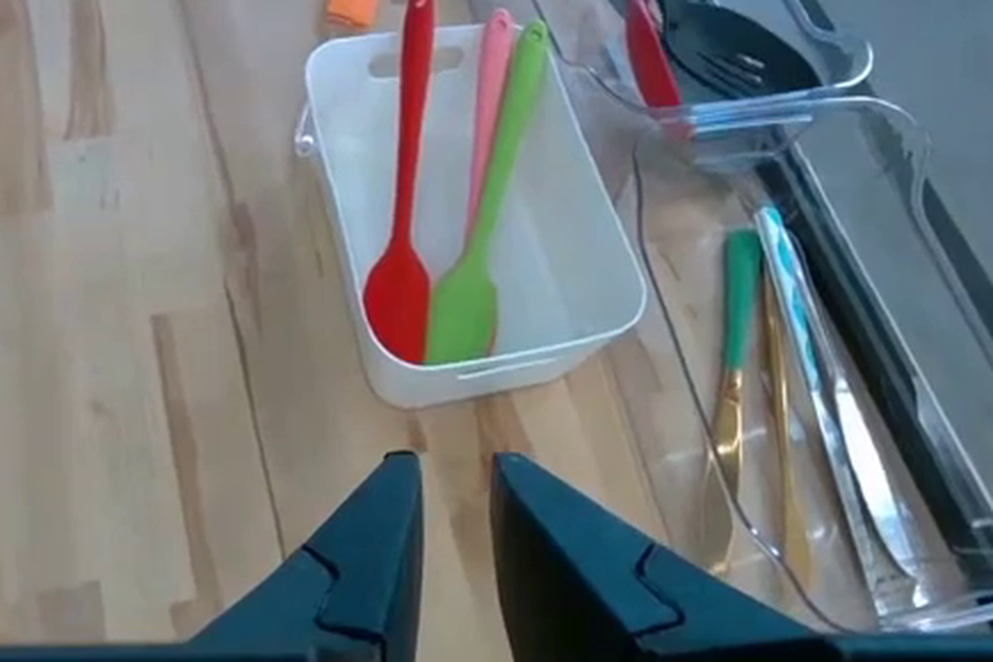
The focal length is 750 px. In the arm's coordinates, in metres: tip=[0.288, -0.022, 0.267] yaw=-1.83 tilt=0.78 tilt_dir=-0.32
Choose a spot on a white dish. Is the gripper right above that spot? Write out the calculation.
White dish: pixel (585, 302)
Spot straight below the gripper: (392, 631)
Error right in the image ≈ 0.104 m
Error up in the image ≈ 0.170 m
Image right, in the arm's axes = (cos(yaw), sin(yaw)) = (cos(-1.83), sin(-1.83)) = (-0.256, -0.967)
Image up, in the arm's axes = (-sin(yaw), cos(yaw)) = (0.967, -0.256)
Move = error right × image right + error up × image up = 0.104 × (-0.256, -0.967) + 0.170 × (0.967, -0.256) = (0.138, -0.144) m
Goal = tip + move = (0.288, -0.022) + (0.138, -0.144) = (0.426, -0.166) m
Length of the move = √(0.138² + (-0.144)²) = 0.199 m
Lined up (within 0.02 m)? 0.199 ≥ 0.02, so no
